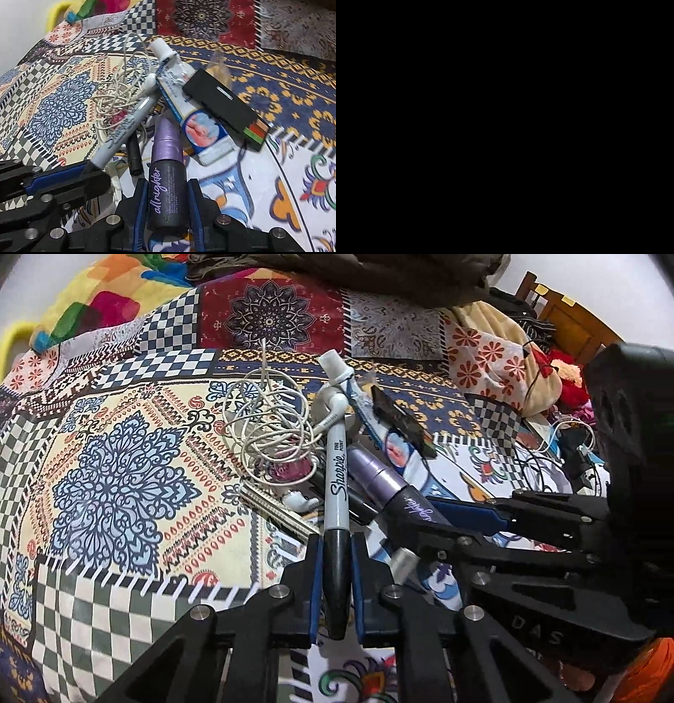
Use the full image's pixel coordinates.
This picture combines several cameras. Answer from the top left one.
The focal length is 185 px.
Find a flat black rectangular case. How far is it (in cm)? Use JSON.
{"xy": [225, 109], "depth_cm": 12.8}
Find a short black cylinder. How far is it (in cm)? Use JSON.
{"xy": [134, 158], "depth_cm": 13.2}
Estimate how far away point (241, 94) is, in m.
0.158
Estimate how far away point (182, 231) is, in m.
0.105
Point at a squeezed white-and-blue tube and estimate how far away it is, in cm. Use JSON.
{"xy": [187, 109], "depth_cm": 13.1}
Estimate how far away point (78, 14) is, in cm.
50.6
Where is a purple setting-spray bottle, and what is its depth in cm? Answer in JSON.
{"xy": [167, 178], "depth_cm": 10.9}
